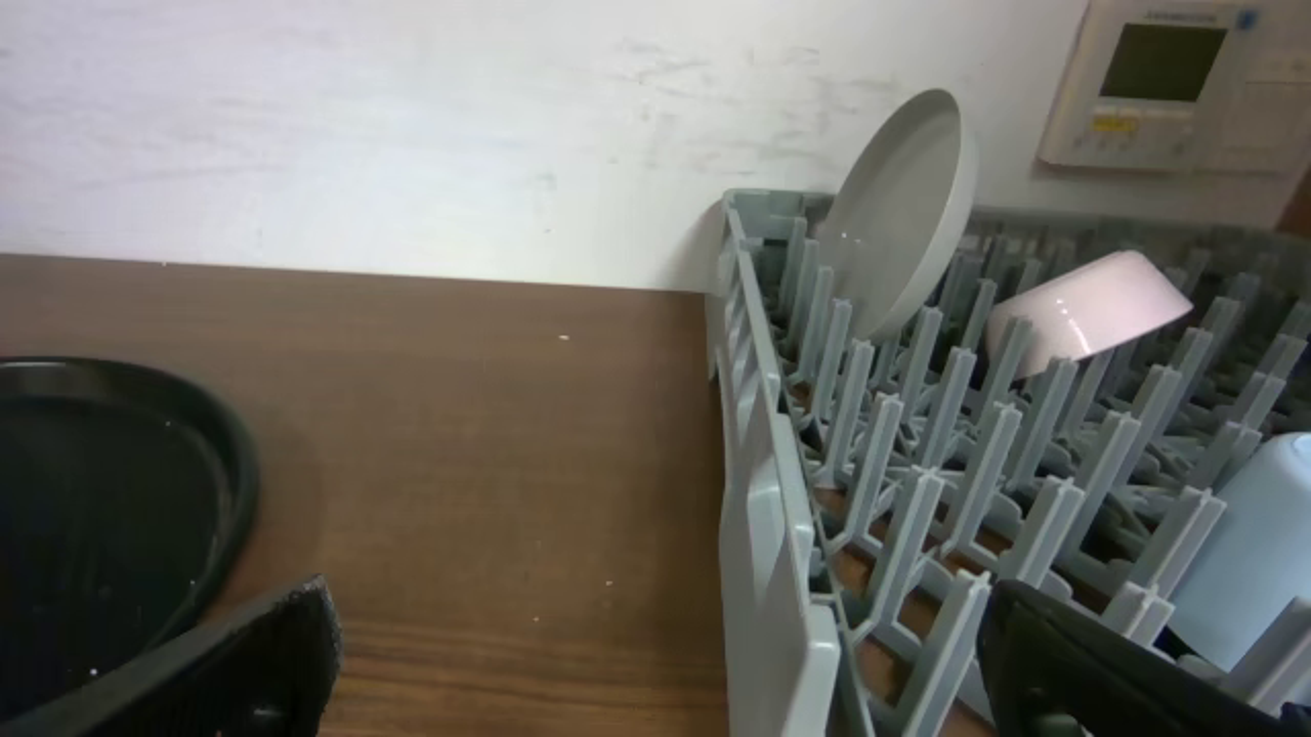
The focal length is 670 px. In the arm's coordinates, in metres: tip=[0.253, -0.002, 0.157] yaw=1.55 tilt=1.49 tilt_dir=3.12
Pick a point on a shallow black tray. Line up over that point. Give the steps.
Shallow black tray: pixel (130, 471)
Going straight down, the gripper lands: below the picture
Error right in the picture: about -0.276 m
Error up in the picture: about 0.216 m
Picture right, in the arm's axes = (cos(yaw), sin(yaw)) = (cos(1.55), sin(1.55)) = (0.021, 1.000)
Picture up, in the arm's axes = (-sin(yaw), cos(yaw)) = (-1.000, 0.021)
Move = error right * picture right + error up * picture up = -0.276 * (0.021, 1.000) + 0.216 * (-1.000, 0.021) = (-0.222, -0.271) m
Target = tip + move = (0.253, -0.002) + (-0.222, -0.271) = (0.031, -0.273) m
Length of the move = sqrt((-0.222)^2 + (-0.271)^2) = 0.350 m
Lined up already (within 0.02 m)? 0.350 >= 0.02, so no
